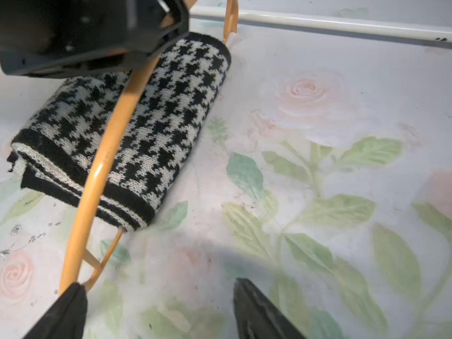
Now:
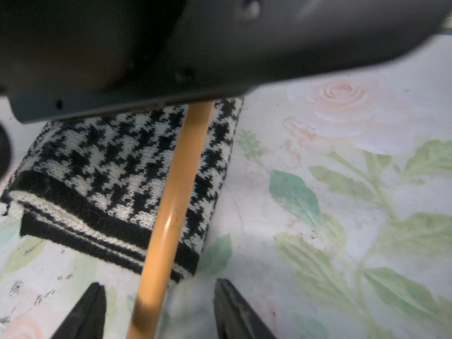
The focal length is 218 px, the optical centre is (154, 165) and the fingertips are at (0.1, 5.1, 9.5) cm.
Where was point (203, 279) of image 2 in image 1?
[160, 231]
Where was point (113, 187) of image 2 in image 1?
[93, 152]
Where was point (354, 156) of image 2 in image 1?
[301, 145]
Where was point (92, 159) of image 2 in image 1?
[79, 127]
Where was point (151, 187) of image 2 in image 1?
[124, 154]
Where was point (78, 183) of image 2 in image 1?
[65, 143]
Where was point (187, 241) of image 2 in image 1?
[144, 196]
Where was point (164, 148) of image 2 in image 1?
[140, 125]
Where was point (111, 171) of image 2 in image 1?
[94, 139]
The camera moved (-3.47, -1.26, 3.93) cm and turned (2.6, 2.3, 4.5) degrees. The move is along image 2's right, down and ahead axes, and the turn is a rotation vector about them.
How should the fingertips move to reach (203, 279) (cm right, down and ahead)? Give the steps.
Same point in image 1: (160, 231)
Lens distortion: small
With the camera's turn undone = (160, 231) rotated by (-2.6, -2.3, -4.5) degrees = (157, 242)
Disparity in x = 157 - 203 = -46 px
Pixels from centre = 157 - 154 = 3 px
Depth = (focal length · move right - pixels from centre · move ahead) / disparity = (218 · (-3.47) - 3 · 3.93) / (-46) = (-756.46 - 11.79) / (-46) = -768.25 / (-46) = 16.7 cm
Right of the camera ≈ 3.8 cm
Down from the camera ≈ 8.1 cm
From the fingertips = (right, down, depth) - fingertips = (3.8, 8.1, 16.7) - (0.1, 5.1, 9.5) = (3.7, 3.0, 7.2) cm
Between the fingers? no
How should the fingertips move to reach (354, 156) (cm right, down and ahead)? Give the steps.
Same point in image 1: (301, 145)
Lens distortion: small
With the camera's turn undone = (301, 145) rotated by (-2.6, -2.3, -4.5) degrees = (286, 145)
Disparity in x = 286 - 354 = -68 px
Pixels from centre = 286 - 154 = 132 px
Depth = (focal length · move right - pixels from centre · move ahead) / disparity = (218 · (-3.47) - 132 · 3.93) / (-68) = (-756.46 - 518.76) / (-68) = -1275.22 / (-68) = 18.8 cm
Right of the camera = (x - centre x) · depth / focal length = (354 - 154) · 18.8 / 218 = 17.2 cm
Down from the camera = (y - centre y) · depth / focal length = (156 - 165) · 18.8 / 218 = -0.8 cm
From the fingertips = (right, down, depth) - fingertips = (17.2, -0.8, 18.8) - (0.1, 5.1, 9.5) = (17.1, -5.9, 9.3) cm
Between the fingers? no
